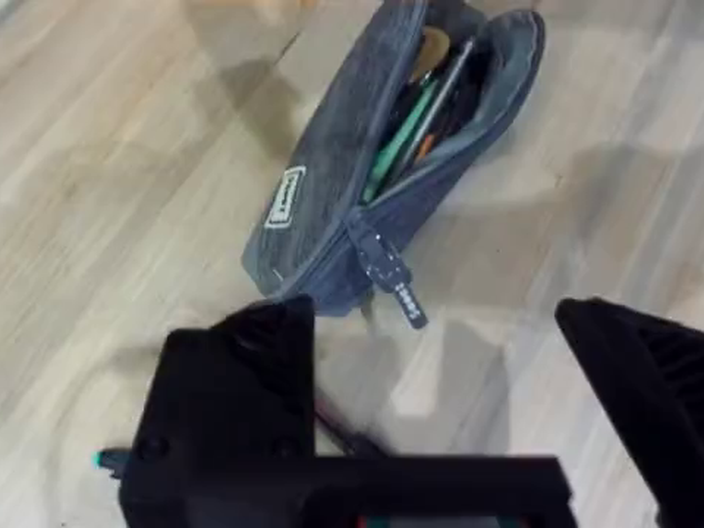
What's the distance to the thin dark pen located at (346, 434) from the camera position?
12.4 inches or so.

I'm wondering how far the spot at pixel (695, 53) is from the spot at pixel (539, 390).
Looks like 11.5 inches.

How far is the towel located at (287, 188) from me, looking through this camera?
The camera can't see the towel from here.

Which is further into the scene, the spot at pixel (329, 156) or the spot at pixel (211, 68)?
The farther one is the spot at pixel (211, 68).

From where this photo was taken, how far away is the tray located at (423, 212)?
No tray in view, so I can't say.

